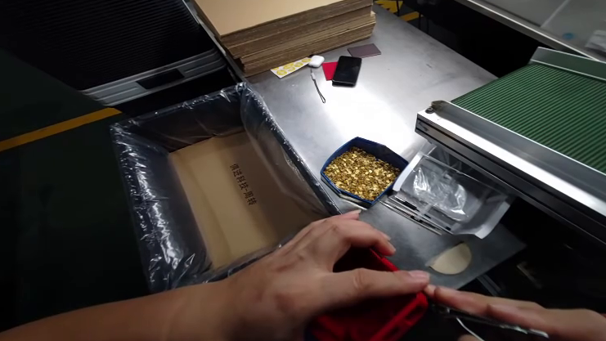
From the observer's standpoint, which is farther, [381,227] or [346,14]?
[346,14]

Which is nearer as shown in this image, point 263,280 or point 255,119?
point 263,280

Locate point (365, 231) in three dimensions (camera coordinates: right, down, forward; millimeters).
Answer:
(47, 59, 206)

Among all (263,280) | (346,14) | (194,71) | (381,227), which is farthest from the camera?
(194,71)

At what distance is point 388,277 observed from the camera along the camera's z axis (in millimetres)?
187

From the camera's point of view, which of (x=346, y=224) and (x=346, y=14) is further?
(x=346, y=14)

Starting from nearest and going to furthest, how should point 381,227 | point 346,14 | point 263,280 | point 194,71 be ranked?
point 263,280
point 381,227
point 346,14
point 194,71

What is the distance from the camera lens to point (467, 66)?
711mm

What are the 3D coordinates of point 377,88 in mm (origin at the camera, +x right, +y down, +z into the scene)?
(231, -332, 733)

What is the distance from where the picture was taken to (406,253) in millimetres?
582

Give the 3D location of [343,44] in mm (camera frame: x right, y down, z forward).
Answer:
(136, -569, 786)

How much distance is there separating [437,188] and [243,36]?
28.33 inches

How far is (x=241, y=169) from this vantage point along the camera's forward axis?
0.823m

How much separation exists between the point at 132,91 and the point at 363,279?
4.540ft

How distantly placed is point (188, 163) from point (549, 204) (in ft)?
2.879

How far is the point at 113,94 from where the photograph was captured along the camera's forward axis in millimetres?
1134

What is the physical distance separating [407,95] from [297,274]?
2.369 feet

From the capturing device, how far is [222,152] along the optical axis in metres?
0.853

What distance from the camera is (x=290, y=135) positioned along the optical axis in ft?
2.358

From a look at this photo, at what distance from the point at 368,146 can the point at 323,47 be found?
49.0cm

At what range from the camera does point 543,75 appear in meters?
0.474

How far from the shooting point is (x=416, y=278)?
0.619ft

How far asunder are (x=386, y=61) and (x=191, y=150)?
0.746m
